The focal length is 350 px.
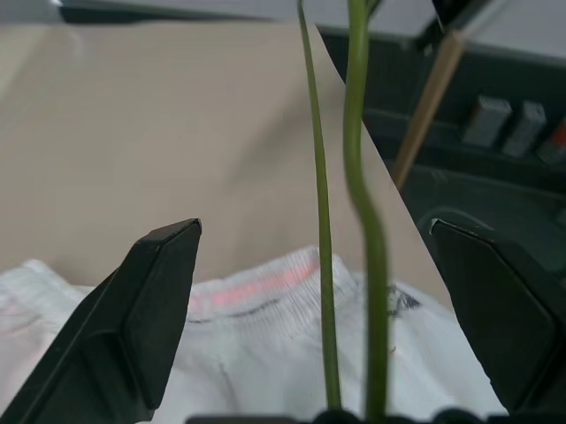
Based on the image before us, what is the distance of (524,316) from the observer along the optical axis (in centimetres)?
6.6

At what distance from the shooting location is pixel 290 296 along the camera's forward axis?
0.231m

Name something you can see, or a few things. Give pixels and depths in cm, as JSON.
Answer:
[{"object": "gathered waistband", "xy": [266, 287], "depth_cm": 24.1}]

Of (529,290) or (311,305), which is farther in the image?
(311,305)

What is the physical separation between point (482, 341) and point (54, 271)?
0.261m

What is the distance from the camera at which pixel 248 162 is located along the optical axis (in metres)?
0.332

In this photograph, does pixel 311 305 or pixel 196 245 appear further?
pixel 311 305

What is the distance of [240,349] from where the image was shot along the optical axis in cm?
20.5

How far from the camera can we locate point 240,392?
189 mm

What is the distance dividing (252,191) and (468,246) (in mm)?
234

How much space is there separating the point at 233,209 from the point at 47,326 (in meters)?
0.149

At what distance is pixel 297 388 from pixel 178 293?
0.452 ft

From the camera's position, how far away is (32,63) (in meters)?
0.434

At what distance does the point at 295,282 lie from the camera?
9.45 inches

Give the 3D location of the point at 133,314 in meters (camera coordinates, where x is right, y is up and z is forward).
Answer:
(-0.026, -0.018, 0.062)

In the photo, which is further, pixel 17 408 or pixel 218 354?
pixel 218 354

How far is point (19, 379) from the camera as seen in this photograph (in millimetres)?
179

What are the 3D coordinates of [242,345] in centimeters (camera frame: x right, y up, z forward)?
(-2.2, -7.8, 20.7)
